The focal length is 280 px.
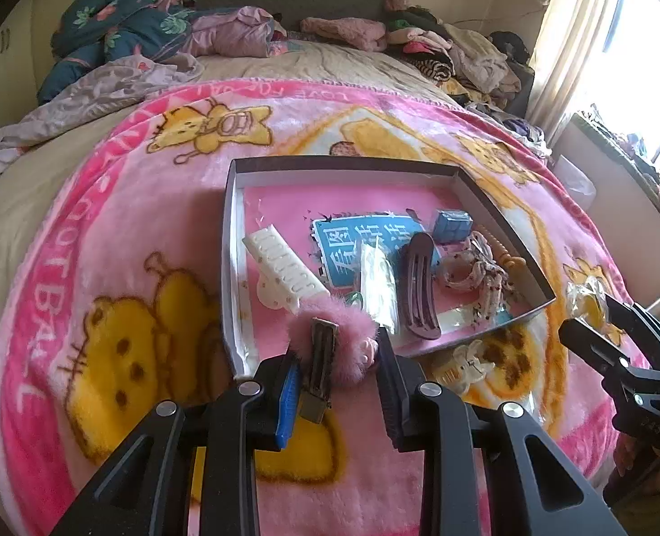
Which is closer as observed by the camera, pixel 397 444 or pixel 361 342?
pixel 397 444

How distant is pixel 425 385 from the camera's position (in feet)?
0.251

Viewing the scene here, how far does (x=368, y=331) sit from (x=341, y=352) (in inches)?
0.51

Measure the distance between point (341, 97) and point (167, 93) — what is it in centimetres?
37.6

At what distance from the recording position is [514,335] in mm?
229

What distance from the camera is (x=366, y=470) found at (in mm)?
149

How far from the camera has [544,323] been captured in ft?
0.797

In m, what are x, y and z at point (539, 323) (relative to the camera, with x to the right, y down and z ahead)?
(0.234, 0.062, 0.242)

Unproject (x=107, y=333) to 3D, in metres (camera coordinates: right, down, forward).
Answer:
(-0.179, 0.052, 0.166)

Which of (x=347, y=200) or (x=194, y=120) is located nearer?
(x=347, y=200)

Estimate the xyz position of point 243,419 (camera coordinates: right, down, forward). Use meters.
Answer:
(-0.024, 0.041, 0.065)

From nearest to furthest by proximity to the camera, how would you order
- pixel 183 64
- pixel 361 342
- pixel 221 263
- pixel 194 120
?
pixel 361 342, pixel 221 263, pixel 194 120, pixel 183 64

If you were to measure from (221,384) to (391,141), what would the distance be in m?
0.428

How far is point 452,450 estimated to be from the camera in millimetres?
51

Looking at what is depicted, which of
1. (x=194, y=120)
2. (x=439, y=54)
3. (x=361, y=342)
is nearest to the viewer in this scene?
(x=361, y=342)

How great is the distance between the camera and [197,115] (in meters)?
0.395

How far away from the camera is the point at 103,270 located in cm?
19.5

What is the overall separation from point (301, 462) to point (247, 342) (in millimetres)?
92

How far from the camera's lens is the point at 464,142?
1.682 ft

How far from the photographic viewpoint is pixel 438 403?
0.068m

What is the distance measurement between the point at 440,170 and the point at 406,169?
54mm

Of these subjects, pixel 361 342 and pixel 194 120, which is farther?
pixel 194 120

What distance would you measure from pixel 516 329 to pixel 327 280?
0.200 metres
